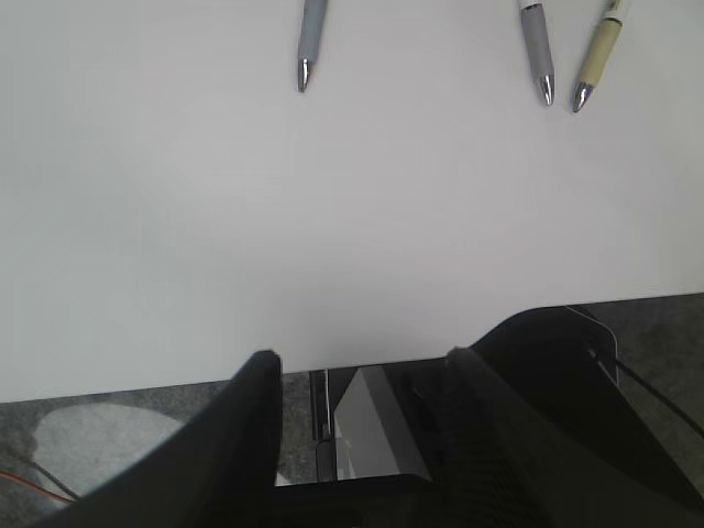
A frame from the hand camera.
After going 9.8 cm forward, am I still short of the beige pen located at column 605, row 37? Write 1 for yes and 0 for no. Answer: 1
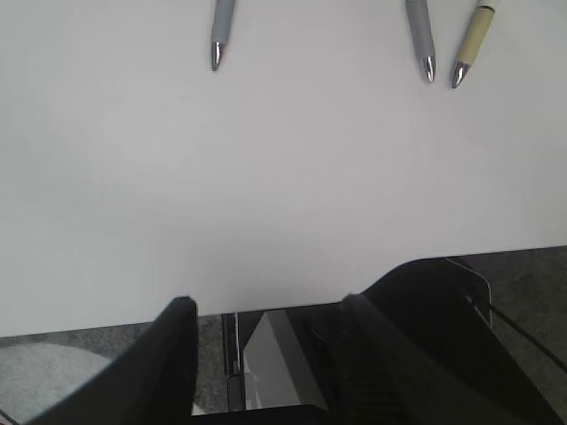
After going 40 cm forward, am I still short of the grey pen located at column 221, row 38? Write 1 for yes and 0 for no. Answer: 0
